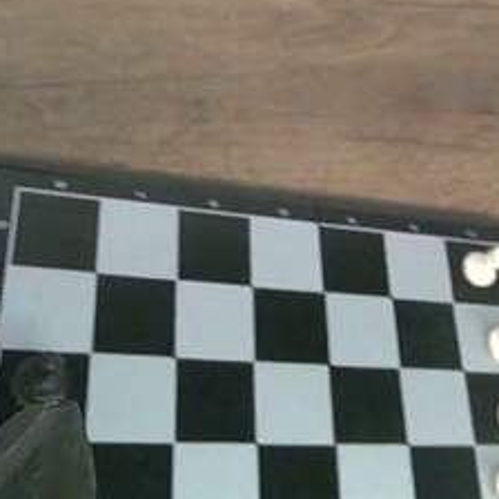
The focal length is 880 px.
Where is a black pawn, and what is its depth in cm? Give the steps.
Position in the image: (41, 377)
Endpoints: (9, 383), (68, 374)
Apparent size = √((68 − 9)² + (383 − 374)²) = 60 px
Real size ≈ 2.0 cm
Distance = focal length × real size ÷ apparent size = 880 × 2.0 ÷ 60 = 29.3 cm
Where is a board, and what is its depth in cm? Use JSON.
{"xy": [288, 384], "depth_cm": 34.6}
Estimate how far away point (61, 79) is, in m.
0.39
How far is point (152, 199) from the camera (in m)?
0.36
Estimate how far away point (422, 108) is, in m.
0.47
